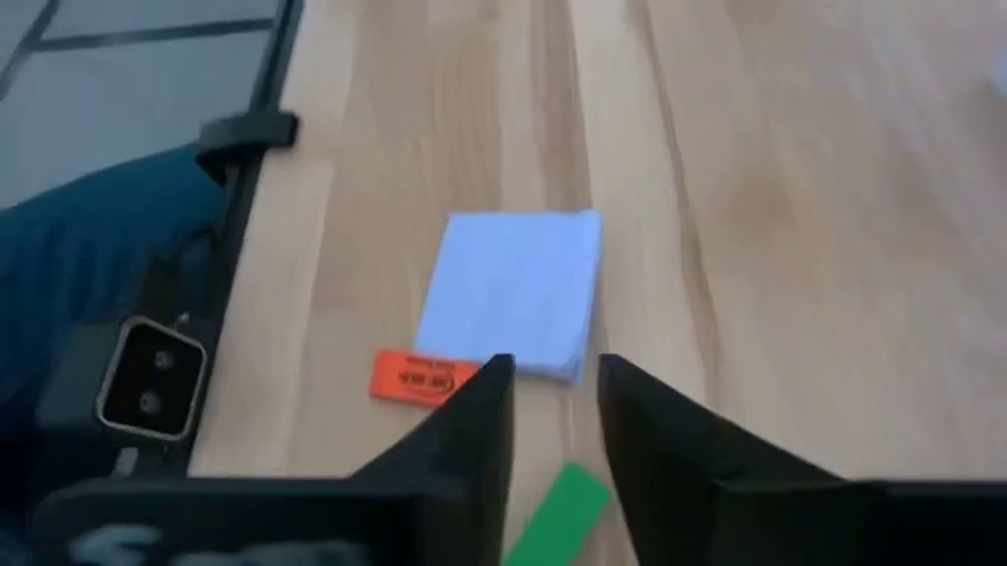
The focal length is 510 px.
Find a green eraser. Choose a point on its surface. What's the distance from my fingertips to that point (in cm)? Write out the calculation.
Where the fingertips would meet: at (556, 371), depth ≈ 10.9 cm
Green eraser: at (575, 502), depth ≈ 19.1 cm
Forward = object depth - fingertip depth = 19.1 - 10.9 = 8.2 cm
Right of the fingertips ≈ 1.5 cm
Down from the fingertips ≈ 6.3 cm
Straight-line distance = sqrt(forward^2 + right^2 + down^2) = sqrt(8.2^2 + 1.5^2 + 6.3^2) = 10.4 cm
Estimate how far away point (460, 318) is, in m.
0.230
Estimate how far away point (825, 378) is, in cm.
20.5
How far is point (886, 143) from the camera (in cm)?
25.1
